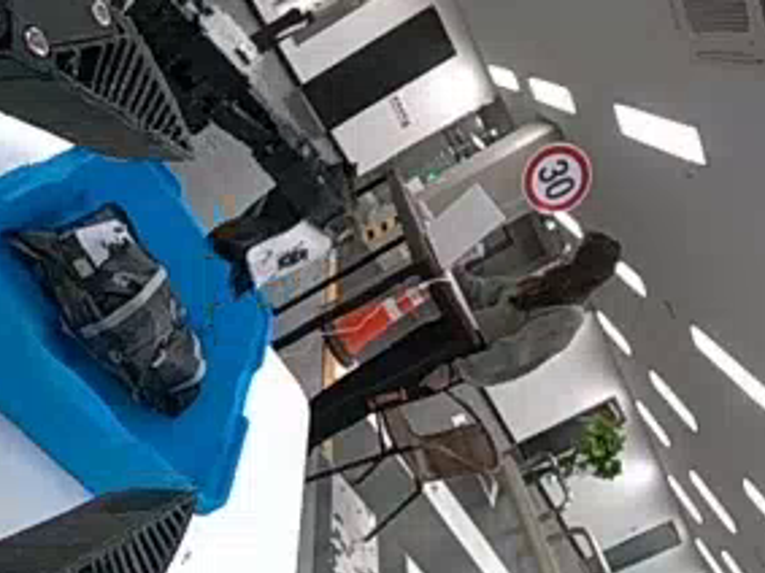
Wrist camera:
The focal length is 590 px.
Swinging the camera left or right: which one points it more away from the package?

Right

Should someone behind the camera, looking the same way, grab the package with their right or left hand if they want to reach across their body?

Right

